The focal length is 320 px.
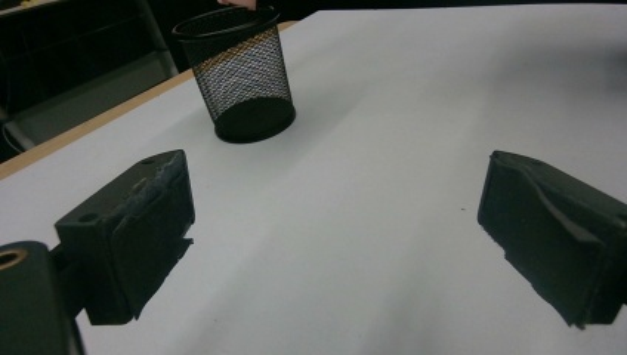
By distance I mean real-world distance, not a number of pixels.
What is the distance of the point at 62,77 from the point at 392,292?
1.846 meters

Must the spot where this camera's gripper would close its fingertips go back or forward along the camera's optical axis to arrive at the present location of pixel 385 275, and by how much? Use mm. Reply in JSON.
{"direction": "forward", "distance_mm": 60}

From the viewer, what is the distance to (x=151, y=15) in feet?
5.469

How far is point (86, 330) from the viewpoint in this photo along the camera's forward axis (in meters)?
0.170

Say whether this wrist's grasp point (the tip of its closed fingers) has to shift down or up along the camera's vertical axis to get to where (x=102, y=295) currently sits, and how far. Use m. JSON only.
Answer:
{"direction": "down", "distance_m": 0.022}

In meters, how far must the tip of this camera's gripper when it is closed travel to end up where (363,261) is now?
0.085

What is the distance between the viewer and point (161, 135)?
1.115 ft

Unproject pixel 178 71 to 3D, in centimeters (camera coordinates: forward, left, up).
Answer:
(186.0, 78.8, 61.7)

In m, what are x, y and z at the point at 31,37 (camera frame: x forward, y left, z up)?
(1.363, 1.204, 0.599)

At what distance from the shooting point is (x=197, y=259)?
199mm

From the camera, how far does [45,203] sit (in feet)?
0.894

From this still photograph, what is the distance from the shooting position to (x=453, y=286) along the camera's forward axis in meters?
0.161

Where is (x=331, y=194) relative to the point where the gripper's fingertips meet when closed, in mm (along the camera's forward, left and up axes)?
(117, -3, -10)

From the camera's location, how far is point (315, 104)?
34.4cm

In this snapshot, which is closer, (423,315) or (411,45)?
(423,315)

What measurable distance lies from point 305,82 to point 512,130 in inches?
9.23

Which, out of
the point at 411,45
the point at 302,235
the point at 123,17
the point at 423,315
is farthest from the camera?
the point at 123,17

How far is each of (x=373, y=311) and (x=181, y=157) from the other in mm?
118

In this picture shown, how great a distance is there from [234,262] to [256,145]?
0.425 feet

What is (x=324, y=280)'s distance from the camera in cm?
17.4

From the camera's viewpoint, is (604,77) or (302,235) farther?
(604,77)

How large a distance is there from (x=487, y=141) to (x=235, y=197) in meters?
0.200

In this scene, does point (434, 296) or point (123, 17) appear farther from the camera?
point (123, 17)

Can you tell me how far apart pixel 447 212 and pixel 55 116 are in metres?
1.774

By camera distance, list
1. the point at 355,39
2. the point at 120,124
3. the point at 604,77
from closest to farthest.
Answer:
the point at 604,77
the point at 120,124
the point at 355,39

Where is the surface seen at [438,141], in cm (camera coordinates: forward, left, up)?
(26.0, -10.1, 3.0)

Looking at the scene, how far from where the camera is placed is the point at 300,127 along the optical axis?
0.309 m
